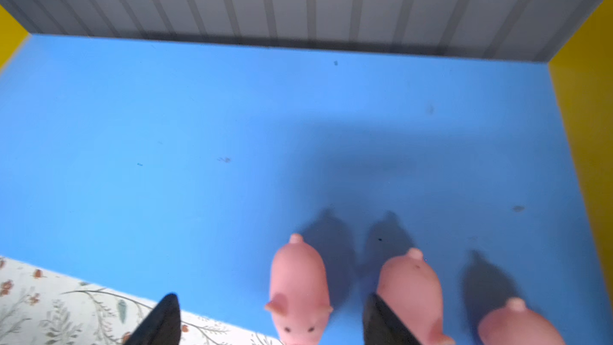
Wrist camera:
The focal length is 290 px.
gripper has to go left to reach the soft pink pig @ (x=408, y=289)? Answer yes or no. no
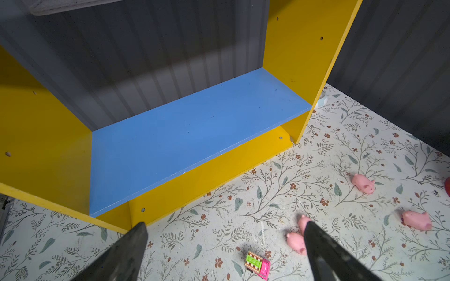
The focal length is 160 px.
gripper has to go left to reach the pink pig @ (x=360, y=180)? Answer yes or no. no
